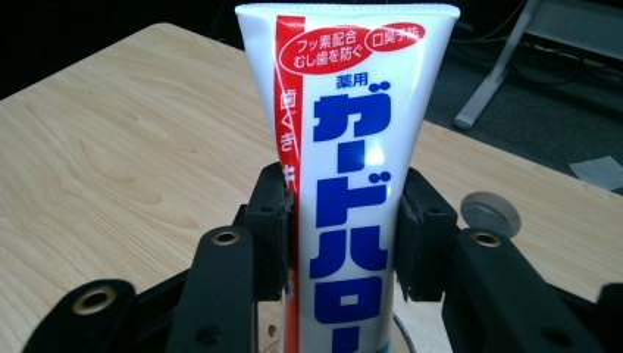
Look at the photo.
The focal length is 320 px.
does the surface at 297,168 sit closer to the lens than the surface at 510,103 does
Reply YES or NO.
Answer:
YES
camera to the surface at 156,115 distance pls
Use a full sentence.
Answer:
The distance from the camera to the surface at 156,115 is 37.0cm.
Camera-to-surface at 360,68 range? Use a full sentence.
Answer:
Relative to the camera, the surface at 360,68 sits at a depth of 7.7cm.
Are the camera and the surface at 141,112 more than 30cm apart? Reply YES or NO.
Answer:
YES
Measure how far the surface at 296,211 and the surface at 326,124 are from each other. Use a full sentence.
Answer:
distance from the surface at 296,211 to the surface at 326,124 is roughly 2.4cm
How far away does the surface at 326,124 sit from the point where this was shot? Use a full sentence.
Answer:
Judging by eye, the surface at 326,124 is 8.0cm from the camera.
